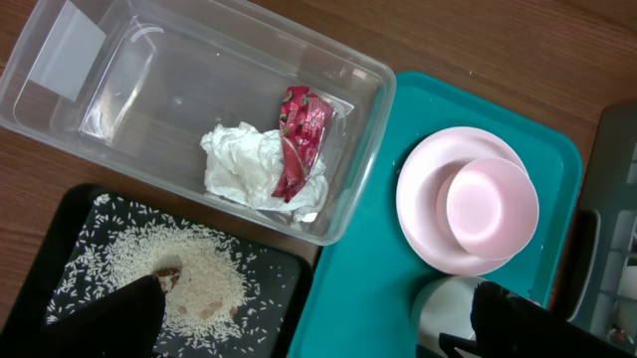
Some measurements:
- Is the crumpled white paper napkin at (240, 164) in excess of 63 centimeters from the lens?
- no
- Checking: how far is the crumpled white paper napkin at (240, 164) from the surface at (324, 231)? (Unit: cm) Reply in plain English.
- The distance is about 12 centimeters.
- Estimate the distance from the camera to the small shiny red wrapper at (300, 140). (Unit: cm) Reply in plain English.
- The small shiny red wrapper at (300, 140) sits about 35 centimeters away.
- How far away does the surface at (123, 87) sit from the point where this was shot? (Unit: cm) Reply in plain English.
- 37 centimeters.
